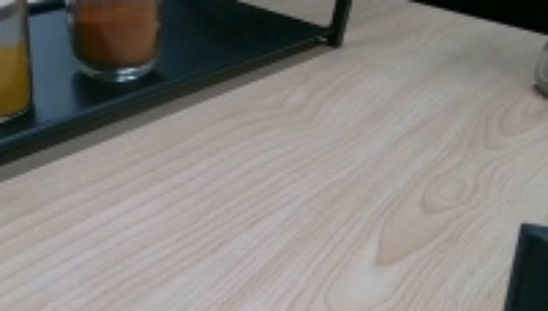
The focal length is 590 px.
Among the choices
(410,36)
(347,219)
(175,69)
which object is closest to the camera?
(347,219)

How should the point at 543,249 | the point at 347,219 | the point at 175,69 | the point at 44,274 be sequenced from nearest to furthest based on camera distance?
the point at 543,249, the point at 44,274, the point at 347,219, the point at 175,69

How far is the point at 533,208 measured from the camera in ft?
1.253

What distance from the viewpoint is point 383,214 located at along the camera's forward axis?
0.351m

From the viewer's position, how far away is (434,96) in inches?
20.43

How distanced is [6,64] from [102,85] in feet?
0.278

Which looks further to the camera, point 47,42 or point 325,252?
point 47,42

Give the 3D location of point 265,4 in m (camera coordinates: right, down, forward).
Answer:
(-0.013, -0.168, 0.691)

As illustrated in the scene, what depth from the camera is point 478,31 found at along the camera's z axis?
2.355ft

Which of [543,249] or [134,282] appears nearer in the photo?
[543,249]

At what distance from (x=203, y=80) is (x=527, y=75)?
318 mm

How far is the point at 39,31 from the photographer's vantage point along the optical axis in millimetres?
490

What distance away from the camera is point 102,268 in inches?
10.41

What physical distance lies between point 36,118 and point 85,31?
0.080 meters

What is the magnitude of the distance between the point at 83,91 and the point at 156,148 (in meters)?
0.075

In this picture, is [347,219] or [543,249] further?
[347,219]

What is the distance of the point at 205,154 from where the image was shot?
378 mm

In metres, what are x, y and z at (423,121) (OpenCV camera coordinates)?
(0.107, -0.024, 0.473)

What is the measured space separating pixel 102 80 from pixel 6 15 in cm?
10.3

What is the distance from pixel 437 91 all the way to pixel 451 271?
0.817 ft

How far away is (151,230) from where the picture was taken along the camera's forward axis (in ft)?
0.979

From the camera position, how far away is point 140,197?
322 millimetres

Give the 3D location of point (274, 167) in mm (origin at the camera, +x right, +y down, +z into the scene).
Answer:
(-2, 8, 377)
